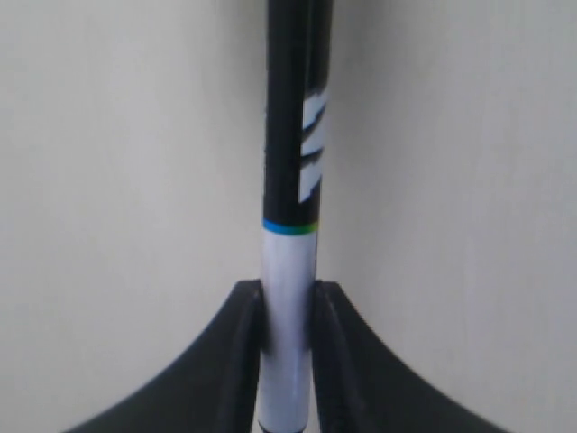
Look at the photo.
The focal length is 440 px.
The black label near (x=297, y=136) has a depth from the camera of 10cm.
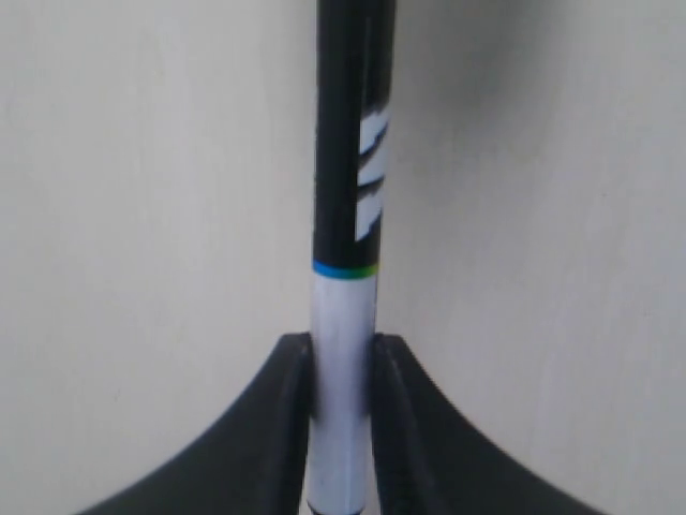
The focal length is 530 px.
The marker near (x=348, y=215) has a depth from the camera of 10cm.
